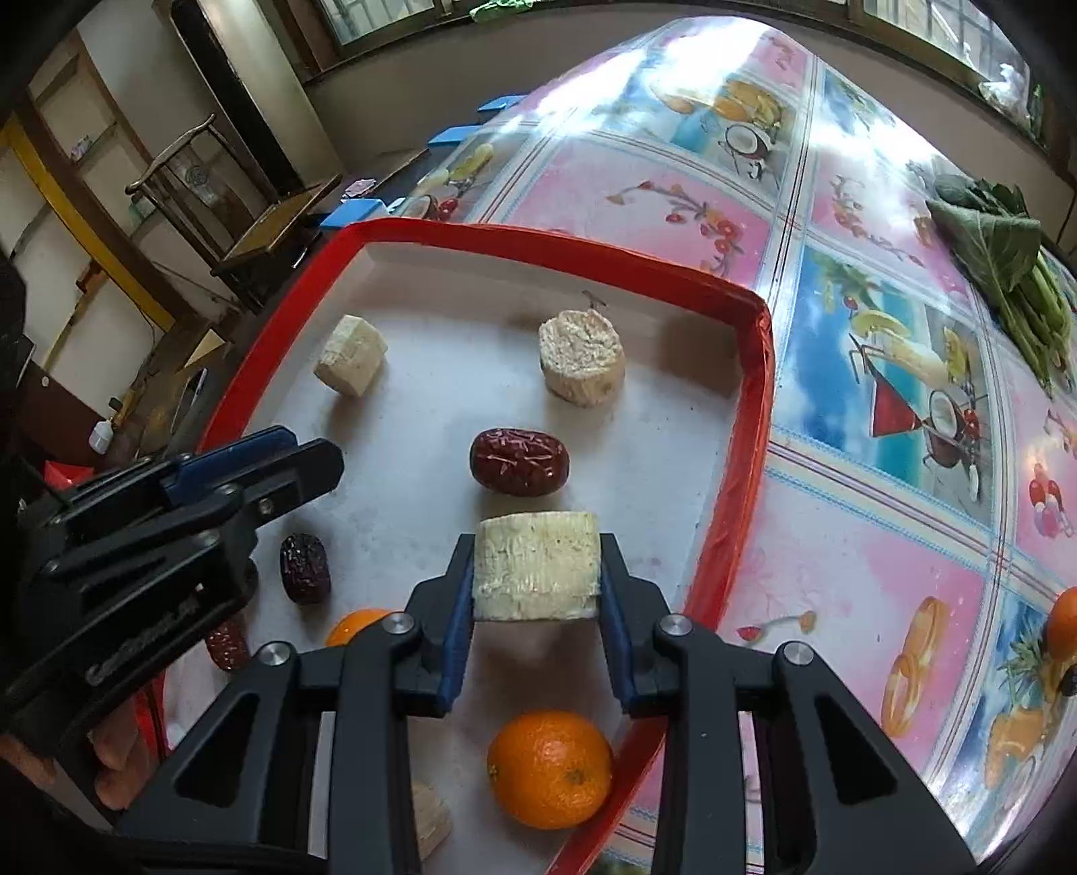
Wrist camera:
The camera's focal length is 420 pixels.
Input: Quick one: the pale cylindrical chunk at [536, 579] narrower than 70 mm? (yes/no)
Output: yes
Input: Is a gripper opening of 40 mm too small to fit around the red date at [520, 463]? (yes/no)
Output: no
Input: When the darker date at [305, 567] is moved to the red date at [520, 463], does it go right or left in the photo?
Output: right
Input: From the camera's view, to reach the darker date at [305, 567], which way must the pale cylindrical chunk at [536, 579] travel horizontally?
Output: left
